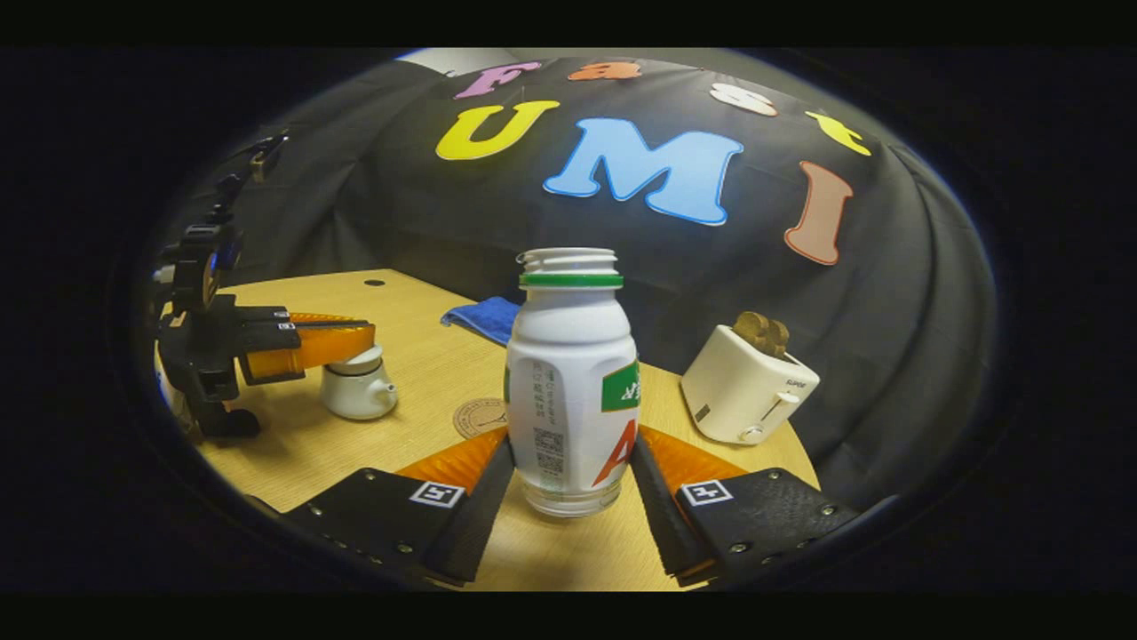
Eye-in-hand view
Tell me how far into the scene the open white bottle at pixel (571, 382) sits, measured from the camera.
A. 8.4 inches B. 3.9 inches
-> B
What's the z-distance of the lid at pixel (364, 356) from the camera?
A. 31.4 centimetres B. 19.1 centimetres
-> B
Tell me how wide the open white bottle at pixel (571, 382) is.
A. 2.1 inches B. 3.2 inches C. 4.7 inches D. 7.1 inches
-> A
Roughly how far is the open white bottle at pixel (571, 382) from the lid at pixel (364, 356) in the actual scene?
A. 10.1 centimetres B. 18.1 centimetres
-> B
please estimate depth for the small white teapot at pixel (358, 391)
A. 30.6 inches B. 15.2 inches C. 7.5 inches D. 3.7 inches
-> C
